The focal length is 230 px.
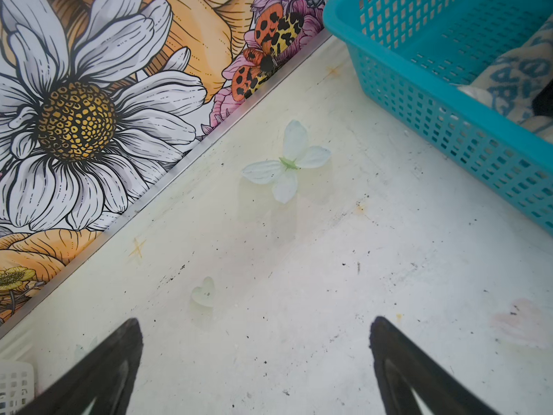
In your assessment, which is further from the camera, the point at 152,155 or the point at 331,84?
the point at 152,155

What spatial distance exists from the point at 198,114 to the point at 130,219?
0.659 ft

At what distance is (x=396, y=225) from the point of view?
0.252 metres

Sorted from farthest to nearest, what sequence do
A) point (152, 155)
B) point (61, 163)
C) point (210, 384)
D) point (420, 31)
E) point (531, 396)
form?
1. point (152, 155)
2. point (420, 31)
3. point (61, 163)
4. point (210, 384)
5. point (531, 396)

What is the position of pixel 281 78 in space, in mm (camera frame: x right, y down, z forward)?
(7, -195, 373)

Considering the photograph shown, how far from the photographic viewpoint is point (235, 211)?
1.016ft

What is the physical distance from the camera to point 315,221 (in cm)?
27.6

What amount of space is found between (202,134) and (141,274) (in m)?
0.226

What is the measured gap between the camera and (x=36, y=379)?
313 millimetres

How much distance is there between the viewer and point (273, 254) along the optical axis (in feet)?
0.910

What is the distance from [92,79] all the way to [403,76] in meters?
0.314

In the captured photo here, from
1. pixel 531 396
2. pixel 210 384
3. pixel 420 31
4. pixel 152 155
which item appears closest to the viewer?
pixel 531 396

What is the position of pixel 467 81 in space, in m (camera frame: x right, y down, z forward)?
(0.215, -0.134, 0.279)

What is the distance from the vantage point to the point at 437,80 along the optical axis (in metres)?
0.176

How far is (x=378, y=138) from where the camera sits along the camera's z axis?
0.287 metres

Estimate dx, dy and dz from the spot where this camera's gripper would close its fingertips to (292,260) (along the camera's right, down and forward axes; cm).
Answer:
(2.6, 0.8, 17.4)

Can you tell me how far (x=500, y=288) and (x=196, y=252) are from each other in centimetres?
31.1

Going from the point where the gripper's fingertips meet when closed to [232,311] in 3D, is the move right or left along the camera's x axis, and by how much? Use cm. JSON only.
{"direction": "left", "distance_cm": 4.4}

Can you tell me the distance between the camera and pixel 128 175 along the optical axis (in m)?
0.352

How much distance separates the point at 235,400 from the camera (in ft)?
0.789

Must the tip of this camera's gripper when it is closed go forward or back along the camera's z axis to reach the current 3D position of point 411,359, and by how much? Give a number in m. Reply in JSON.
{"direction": "back", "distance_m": 0.018}

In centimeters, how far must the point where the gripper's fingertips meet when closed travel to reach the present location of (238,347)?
18.9

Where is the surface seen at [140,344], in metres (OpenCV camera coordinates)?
(-0.056, 0.053, 0.093)

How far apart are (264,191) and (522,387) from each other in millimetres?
272

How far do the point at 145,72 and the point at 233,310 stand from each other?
0.290 metres

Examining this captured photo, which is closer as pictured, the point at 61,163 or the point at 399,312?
the point at 399,312

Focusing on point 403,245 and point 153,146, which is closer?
point 403,245
